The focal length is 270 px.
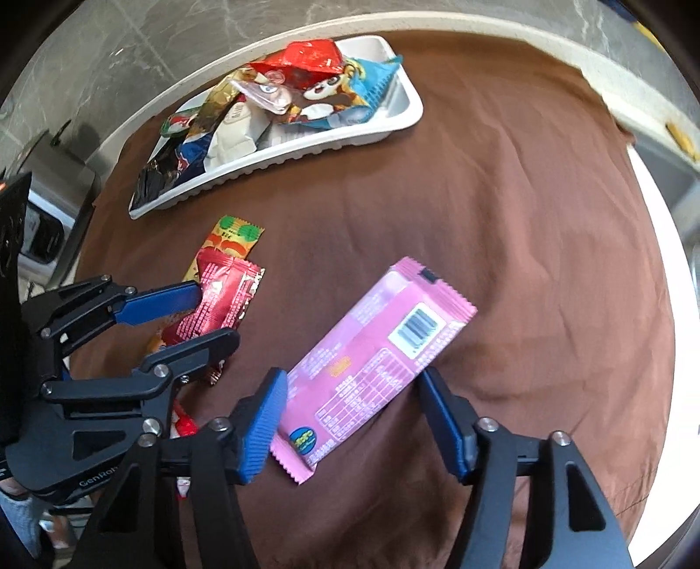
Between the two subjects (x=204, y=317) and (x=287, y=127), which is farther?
(x=287, y=127)

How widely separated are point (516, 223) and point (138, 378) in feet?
0.69

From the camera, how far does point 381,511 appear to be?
0.351 ft

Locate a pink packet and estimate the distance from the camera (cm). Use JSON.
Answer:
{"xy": [376, 363], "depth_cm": 11.6}

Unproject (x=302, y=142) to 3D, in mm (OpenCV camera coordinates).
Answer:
(-31, -101, 147)

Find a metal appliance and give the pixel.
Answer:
(53,184)

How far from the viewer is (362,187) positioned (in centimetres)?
16.2

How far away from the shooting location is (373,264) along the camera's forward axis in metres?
0.14

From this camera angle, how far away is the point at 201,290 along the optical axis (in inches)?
5.71

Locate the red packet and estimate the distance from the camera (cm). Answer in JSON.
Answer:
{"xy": [223, 298], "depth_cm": 14.5}

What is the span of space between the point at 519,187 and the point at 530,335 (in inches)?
3.82

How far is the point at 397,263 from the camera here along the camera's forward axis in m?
0.13

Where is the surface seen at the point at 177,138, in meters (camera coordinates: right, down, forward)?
(-0.171, -0.161, 0.187)

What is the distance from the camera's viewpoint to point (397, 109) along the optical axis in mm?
159

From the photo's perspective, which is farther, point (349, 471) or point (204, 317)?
point (204, 317)

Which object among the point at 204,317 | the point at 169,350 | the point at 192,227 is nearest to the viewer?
the point at 169,350

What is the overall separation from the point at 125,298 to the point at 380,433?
0.16 m

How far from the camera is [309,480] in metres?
0.12

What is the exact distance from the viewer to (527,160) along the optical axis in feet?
0.47

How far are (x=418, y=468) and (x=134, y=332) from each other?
0.772 feet
